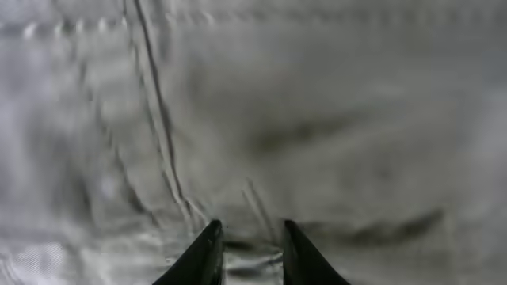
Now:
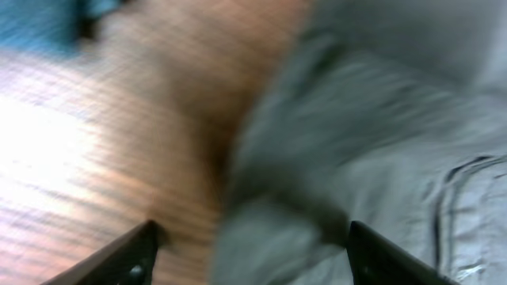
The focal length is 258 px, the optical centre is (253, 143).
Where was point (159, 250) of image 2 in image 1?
on the gripper
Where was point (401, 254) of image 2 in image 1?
on the gripper
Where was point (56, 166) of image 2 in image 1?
out of view
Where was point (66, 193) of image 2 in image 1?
out of view
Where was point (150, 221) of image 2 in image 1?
on the gripper
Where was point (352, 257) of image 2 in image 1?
on the gripper
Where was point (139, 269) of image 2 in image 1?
on the gripper
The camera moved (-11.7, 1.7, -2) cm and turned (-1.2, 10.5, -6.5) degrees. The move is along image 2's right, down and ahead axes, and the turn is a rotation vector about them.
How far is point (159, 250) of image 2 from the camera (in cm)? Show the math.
In image 1: it moves with the camera, so can't triangulate
Depth ~ 10.1 cm
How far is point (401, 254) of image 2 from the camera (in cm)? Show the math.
In image 1: it moves with the camera, so can't triangulate
Depth ~ 6.8 cm
